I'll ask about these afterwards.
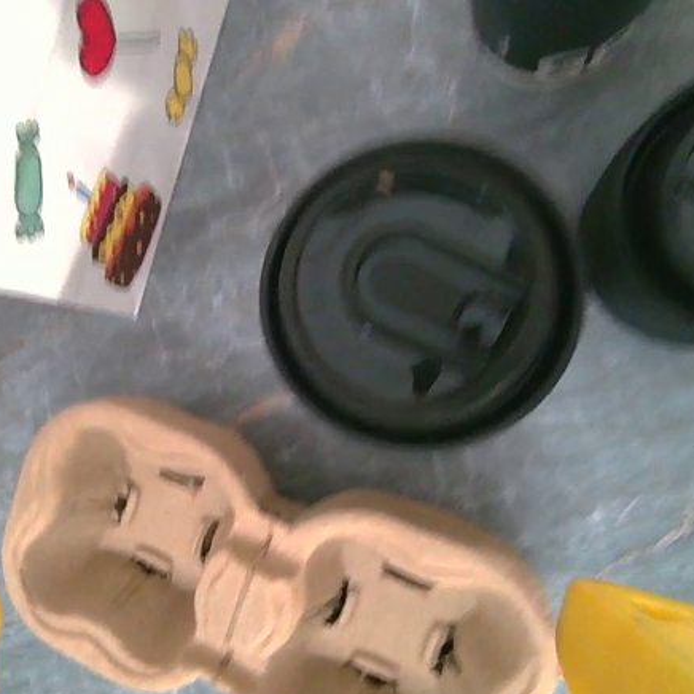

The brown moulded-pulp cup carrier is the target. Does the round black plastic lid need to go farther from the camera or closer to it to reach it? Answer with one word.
Farther.
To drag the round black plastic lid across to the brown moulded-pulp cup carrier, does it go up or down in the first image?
Down.
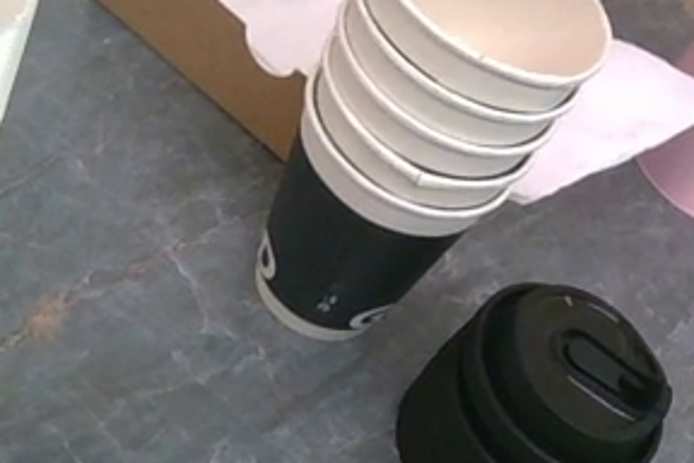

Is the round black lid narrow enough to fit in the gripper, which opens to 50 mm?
No.
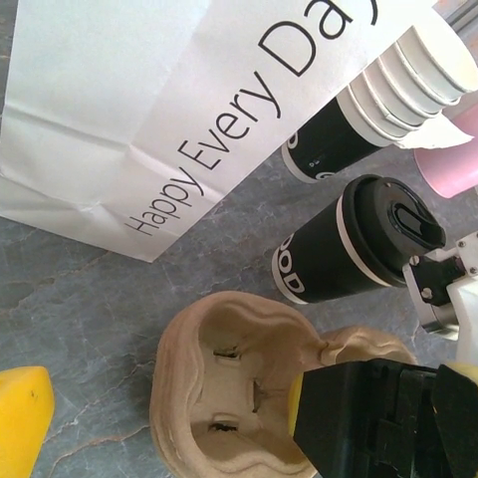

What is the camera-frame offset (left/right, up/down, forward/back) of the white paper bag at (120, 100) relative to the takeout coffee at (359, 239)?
132 mm to the left; 59 mm up; 98 mm back.
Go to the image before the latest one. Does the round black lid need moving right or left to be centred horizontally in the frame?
Left.
